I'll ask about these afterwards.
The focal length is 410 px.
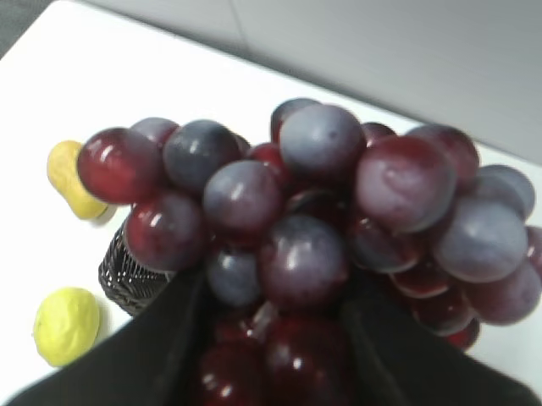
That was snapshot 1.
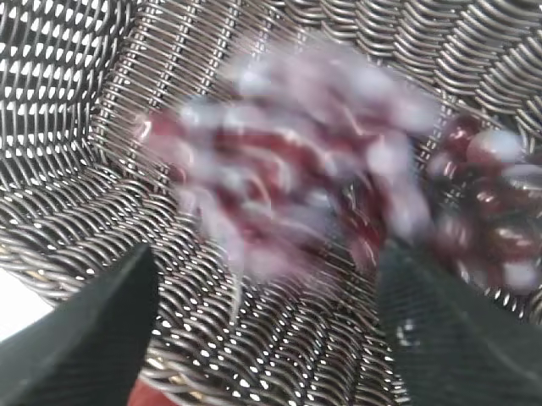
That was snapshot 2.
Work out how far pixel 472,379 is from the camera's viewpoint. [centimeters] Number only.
7.1

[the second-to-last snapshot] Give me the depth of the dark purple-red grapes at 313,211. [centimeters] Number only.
10.3

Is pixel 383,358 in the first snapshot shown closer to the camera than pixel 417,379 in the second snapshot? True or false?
true

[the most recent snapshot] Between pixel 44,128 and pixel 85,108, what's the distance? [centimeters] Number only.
3.0

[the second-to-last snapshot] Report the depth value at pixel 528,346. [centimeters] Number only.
36.9

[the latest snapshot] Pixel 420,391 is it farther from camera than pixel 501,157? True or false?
false

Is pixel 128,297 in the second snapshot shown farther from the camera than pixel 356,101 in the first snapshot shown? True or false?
false

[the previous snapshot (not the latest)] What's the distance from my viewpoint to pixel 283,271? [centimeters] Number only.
8.6

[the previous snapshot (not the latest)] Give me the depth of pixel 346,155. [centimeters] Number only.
9.4

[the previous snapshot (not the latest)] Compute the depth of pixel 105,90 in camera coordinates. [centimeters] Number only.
60.4

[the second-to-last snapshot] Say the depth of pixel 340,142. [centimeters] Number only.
9.4

